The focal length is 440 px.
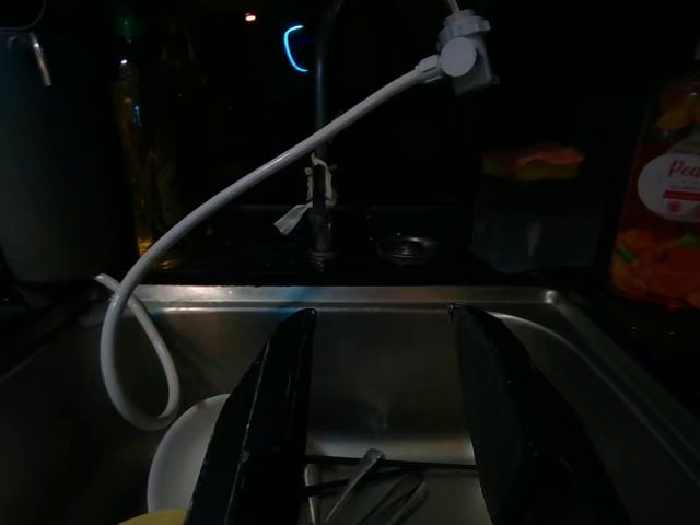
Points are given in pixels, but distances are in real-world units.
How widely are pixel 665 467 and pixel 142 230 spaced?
50.1 cm

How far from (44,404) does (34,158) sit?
0.222 meters

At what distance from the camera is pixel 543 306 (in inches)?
18.33

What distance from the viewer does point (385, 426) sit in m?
0.522

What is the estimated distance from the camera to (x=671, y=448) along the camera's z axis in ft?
0.948

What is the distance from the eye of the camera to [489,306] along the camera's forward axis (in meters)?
0.474

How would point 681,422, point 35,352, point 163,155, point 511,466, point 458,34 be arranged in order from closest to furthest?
point 511,466 → point 681,422 → point 458,34 → point 35,352 → point 163,155

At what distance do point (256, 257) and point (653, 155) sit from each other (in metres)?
0.411

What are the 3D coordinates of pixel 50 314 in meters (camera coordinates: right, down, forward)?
(-0.282, 0.058, 0.424)

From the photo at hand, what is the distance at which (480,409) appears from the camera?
86 millimetres

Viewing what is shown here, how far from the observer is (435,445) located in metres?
0.510

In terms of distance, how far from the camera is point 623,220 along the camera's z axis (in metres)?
0.408

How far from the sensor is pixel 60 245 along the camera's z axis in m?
0.449

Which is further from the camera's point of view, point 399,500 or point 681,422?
point 399,500

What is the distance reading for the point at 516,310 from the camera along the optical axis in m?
0.466

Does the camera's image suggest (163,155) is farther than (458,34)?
Yes

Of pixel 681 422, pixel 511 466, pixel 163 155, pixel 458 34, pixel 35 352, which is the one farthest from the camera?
pixel 163 155

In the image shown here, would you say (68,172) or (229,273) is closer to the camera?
(68,172)

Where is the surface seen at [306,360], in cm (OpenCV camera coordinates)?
(-0.8, 2.1, 8.8)

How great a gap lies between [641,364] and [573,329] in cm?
8.7

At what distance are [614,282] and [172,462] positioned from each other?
0.469 m

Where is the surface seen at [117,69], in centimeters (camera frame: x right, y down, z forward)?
(-22.1, -17.6, 42.8)

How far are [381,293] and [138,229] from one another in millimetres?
274
